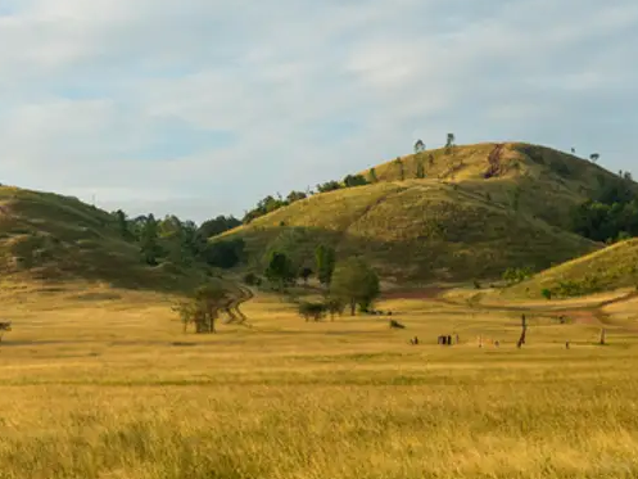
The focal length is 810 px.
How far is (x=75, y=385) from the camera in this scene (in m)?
32.1

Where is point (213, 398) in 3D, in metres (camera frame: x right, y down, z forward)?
(-3.08, 4.65, 22.83)

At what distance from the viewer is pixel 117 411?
18.5 metres

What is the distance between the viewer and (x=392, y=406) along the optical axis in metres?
19.3

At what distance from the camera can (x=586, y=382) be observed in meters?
30.8

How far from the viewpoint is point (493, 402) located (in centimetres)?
2088

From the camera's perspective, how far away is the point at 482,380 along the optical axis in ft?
108

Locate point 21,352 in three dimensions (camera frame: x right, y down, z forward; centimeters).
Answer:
(-2529, 968, 6590)

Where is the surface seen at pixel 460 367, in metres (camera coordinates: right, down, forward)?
(7.05, 6.76, 41.91)

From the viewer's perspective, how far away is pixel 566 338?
75.8 m

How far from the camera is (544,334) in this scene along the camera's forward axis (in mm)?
80737

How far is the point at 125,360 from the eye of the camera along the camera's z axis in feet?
179

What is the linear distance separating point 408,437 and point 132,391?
17.6 meters

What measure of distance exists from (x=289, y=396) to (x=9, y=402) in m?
8.06
